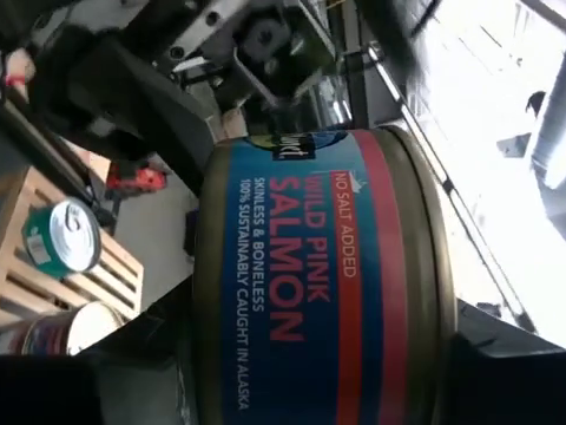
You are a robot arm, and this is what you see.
Given the spot at 294,30 and the spot at 386,365, return the one farther from the camera.
Answer:
the spot at 294,30
How far is the spot at 2,243 from where the picture was taken?
Answer:
14.1 inches
What is the depth value of the spot at 264,367?
Answer:
2.6 inches
Quick one: depth of the spot at 340,187?
Answer:
3.0 inches
Is it the case that the spot at 455,119 is closer to the camera than the spot at 19,198?
Answer:
nope
